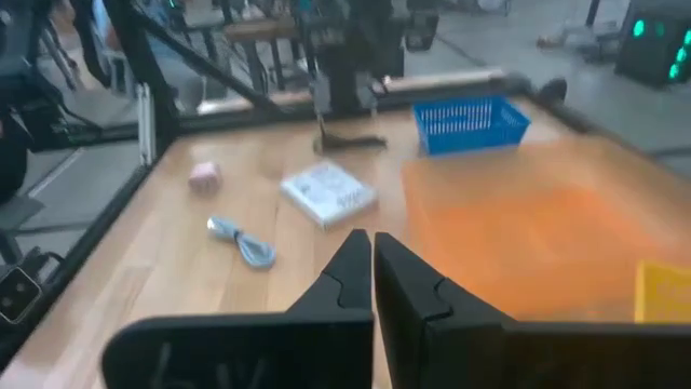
- what depth is the spot at column 360, row 32 at
Answer in cm. Just the number.
= 44.4
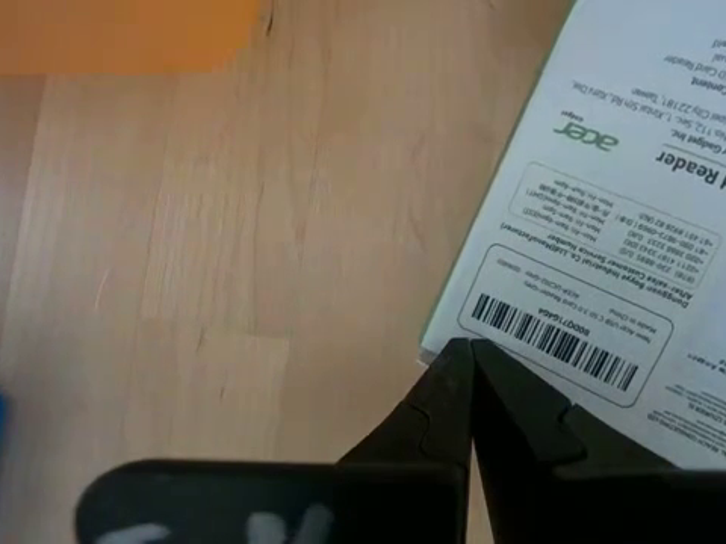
- what depth is the spot at column 545, row 94 at
Answer in cm. Just the number.
= 9.2
